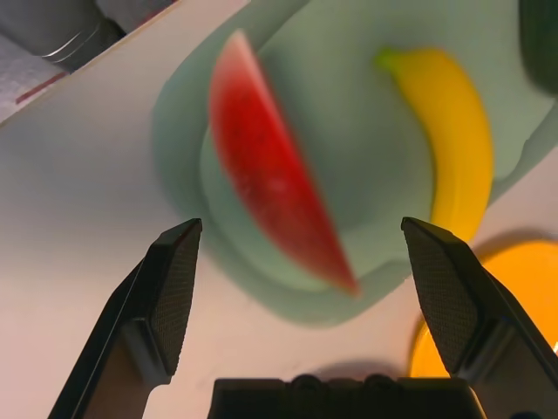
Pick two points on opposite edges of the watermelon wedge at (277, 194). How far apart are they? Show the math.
True size: about 14.0 cm
Opposite edges: (216, 61), (312, 271)
Size in the image = sqrt((312 - 216)^2 + (271 - 61)^2) = 231 px
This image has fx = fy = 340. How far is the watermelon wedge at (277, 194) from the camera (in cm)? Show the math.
Distance from the camera = focal length * true size / size in the image = 340 * 14.0 / 231 = 20.6 cm
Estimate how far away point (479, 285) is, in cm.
8.4
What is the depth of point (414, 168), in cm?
23.1
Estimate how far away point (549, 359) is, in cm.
6.6
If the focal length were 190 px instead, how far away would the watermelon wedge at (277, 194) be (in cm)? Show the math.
Distance from the camera = focal length * true size / size in the image = 190 * 14.0 / 231 = 11.5 cm
